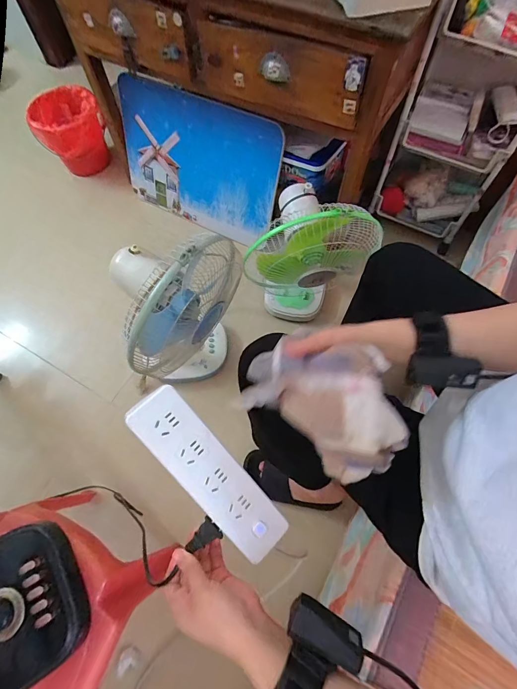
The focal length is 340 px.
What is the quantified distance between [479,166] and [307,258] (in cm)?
60.0

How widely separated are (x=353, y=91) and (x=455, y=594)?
0.827 meters

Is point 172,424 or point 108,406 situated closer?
point 172,424

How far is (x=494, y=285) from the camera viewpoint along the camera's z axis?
2.433 ft

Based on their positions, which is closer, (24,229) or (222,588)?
(222,588)

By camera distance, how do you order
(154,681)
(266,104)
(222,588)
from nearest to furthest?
(222,588) → (154,681) → (266,104)

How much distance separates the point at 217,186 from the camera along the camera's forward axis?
1.091 metres

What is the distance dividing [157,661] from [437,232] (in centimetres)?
139.4

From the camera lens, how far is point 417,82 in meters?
0.839

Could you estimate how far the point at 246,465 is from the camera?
0.892 m

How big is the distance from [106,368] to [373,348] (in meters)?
0.844

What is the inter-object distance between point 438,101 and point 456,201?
0.297m

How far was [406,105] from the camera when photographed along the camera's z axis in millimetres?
907

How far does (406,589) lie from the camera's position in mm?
494

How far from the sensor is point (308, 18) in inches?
24.38

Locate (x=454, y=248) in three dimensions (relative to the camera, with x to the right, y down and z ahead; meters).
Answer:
(0.682, -0.336, 1.180)

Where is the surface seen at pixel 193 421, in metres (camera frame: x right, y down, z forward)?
(-0.072, 0.085, 0.375)

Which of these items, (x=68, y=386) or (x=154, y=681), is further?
(x=68, y=386)

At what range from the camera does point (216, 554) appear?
40.5 centimetres

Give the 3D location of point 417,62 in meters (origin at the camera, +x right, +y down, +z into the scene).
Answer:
(0.380, -0.676, 0.810)

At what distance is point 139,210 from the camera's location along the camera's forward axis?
4.106 feet

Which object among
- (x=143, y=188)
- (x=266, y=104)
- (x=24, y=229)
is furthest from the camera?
(x=24, y=229)

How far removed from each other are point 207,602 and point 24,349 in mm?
997
